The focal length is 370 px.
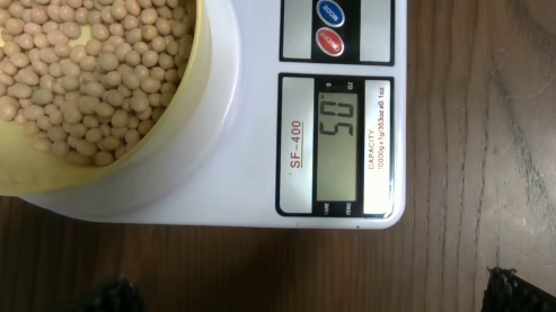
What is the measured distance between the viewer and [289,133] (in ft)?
0.576

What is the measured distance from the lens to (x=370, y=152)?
172 mm

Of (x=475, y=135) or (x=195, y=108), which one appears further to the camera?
(x=475, y=135)

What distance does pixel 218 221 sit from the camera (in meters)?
0.177

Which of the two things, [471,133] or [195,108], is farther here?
[471,133]

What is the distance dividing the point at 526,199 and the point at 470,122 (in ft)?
0.158

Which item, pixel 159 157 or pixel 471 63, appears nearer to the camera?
pixel 159 157

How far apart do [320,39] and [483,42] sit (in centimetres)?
8.7

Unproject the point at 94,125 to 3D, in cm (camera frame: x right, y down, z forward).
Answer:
(-7.3, -1.2, 15.3)

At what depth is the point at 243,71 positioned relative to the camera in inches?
7.06

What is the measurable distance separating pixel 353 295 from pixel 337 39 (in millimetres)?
129

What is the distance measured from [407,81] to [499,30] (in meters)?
0.055

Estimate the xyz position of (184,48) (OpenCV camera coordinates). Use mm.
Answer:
(-38, -44, 157)

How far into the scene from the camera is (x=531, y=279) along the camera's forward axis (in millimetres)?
169

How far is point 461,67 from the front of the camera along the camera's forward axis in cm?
18.5

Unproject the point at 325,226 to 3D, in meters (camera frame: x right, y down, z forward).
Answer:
(0.023, 0.034, 0.172)

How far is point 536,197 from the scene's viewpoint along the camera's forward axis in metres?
0.172

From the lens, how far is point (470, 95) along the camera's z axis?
0.183m

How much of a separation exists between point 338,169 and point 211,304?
0.322ft

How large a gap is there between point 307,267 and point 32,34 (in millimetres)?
162

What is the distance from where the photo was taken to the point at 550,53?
0.178m
